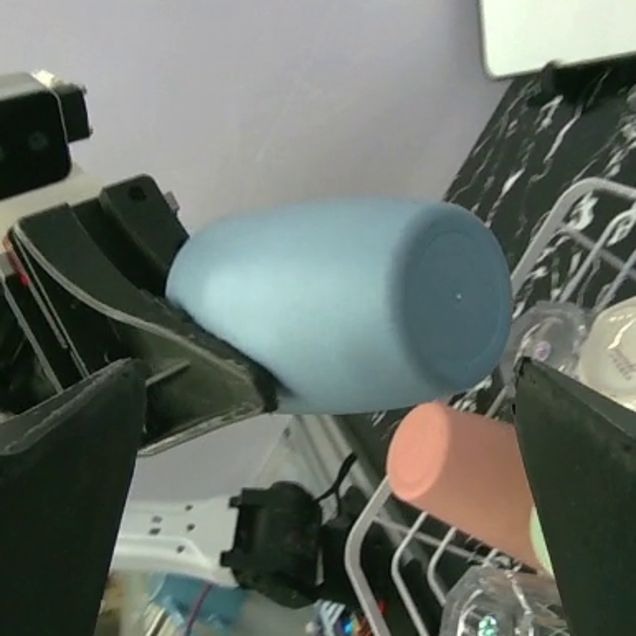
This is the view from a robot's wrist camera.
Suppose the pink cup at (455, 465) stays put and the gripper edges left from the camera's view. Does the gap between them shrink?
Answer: No.
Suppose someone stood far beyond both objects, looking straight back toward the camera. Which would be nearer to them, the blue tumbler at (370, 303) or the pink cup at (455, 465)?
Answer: The pink cup.
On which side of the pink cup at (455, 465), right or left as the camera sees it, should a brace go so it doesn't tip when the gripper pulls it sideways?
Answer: Left.
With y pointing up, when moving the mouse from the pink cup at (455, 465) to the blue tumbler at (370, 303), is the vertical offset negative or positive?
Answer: Positive.
